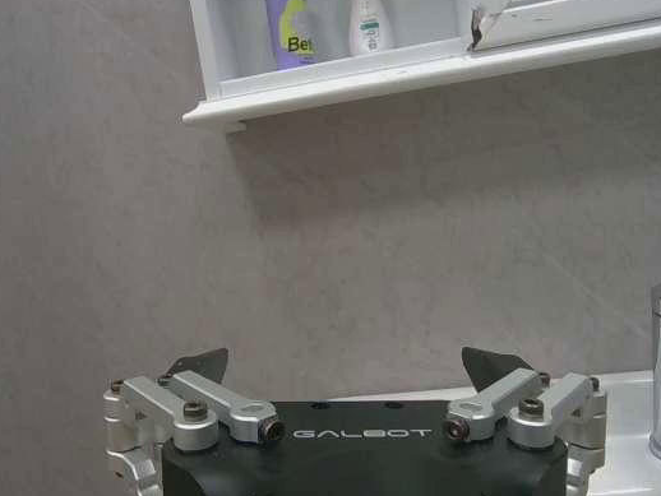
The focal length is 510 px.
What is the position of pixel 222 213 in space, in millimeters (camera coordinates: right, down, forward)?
(-140, -45, 648)

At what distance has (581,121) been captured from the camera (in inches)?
22.80

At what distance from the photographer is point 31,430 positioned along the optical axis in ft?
2.407

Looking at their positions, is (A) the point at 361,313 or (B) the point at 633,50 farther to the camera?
(A) the point at 361,313

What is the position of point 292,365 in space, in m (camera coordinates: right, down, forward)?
(-0.050, 0.157, 0.668)

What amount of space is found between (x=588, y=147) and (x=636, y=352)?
257mm

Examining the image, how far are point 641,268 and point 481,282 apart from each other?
185mm

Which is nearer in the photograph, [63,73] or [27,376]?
[63,73]

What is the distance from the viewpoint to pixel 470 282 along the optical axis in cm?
62.3

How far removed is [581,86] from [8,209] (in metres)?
0.759

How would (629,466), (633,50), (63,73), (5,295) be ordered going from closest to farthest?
(633,50) → (629,466) → (63,73) → (5,295)

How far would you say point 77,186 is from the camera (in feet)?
2.192

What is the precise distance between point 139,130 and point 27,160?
0.561 feet

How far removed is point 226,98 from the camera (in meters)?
0.526

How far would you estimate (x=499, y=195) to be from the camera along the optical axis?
0.602 meters

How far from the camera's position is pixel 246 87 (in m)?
0.520

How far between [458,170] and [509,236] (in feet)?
0.333

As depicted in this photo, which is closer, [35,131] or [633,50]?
[633,50]

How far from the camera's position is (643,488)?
51.8 cm

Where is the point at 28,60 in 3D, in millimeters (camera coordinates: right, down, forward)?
(-403, -251, 650)

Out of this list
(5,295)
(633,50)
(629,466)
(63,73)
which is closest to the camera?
(633,50)

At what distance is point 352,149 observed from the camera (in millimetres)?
614

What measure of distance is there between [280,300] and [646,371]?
1.505 ft
